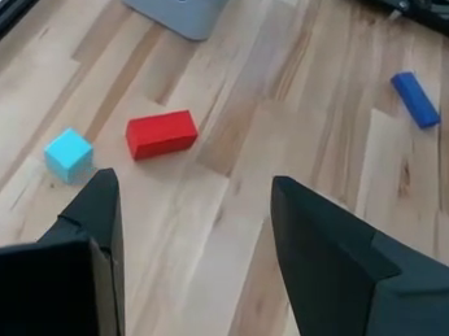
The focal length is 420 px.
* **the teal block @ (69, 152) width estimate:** 4.0 cm
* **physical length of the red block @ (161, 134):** 6.5 cm
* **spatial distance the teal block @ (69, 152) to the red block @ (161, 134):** 8.3 cm
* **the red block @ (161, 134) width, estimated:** 3.6 cm
